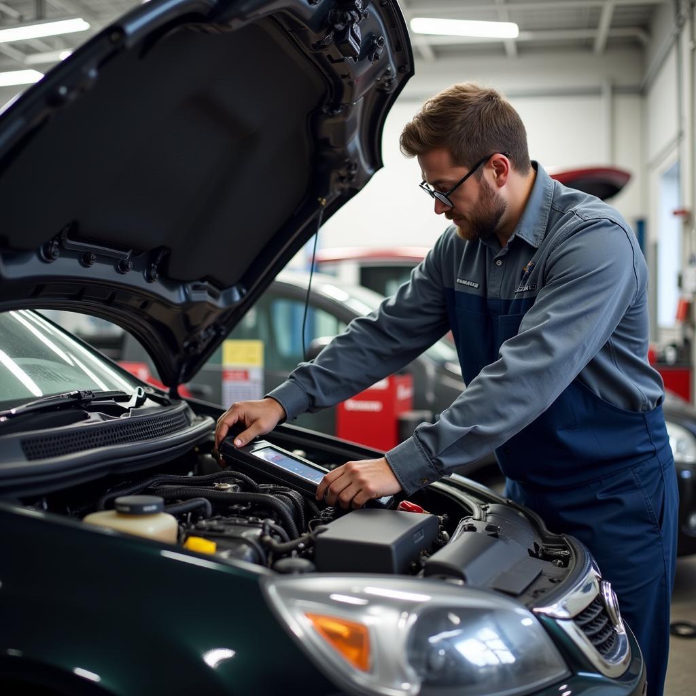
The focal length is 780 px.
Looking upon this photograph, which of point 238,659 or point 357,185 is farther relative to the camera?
point 357,185

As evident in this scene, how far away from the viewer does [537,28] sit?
10594 millimetres

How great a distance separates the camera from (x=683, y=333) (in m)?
7.59

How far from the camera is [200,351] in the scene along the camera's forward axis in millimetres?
2238

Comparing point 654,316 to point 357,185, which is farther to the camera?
point 654,316

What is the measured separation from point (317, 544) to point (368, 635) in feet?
0.92

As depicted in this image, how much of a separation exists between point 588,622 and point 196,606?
0.70 m

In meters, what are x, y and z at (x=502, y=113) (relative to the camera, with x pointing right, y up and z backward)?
(0.36, 0.55, -1.83)

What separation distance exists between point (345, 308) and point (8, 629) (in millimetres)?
3077

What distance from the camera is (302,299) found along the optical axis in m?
4.21

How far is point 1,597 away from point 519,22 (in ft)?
34.9

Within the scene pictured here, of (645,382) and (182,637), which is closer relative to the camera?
(182,637)

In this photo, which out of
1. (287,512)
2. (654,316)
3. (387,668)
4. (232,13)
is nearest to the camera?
(387,668)

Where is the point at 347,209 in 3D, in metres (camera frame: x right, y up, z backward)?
(-0.01, 2.17, -12.22)

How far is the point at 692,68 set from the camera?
768 centimetres

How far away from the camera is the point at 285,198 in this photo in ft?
6.71

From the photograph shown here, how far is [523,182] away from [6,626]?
1.44 meters

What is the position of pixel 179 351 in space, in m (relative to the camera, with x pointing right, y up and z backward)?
(-0.48, -0.01, -2.22)

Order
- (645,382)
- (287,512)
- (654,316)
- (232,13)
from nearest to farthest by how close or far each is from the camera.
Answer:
(232,13) → (287,512) → (645,382) → (654,316)

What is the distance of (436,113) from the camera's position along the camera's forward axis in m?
1.82

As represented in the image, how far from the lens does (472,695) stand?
1090 mm

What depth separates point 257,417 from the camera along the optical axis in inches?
75.9

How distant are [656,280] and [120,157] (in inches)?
383
